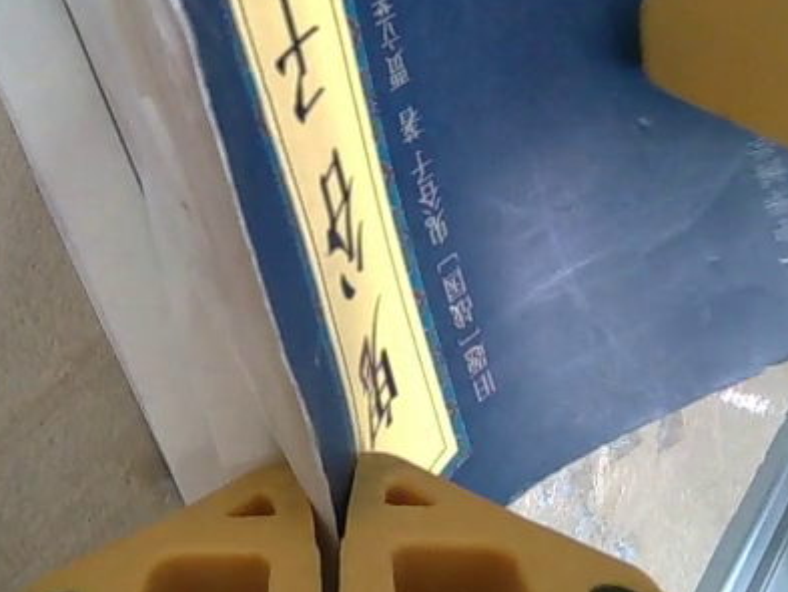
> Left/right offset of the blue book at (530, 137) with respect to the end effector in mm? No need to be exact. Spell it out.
thirty-one millimetres to the right
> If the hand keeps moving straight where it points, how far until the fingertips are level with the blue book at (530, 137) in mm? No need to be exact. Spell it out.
forty-four millimetres
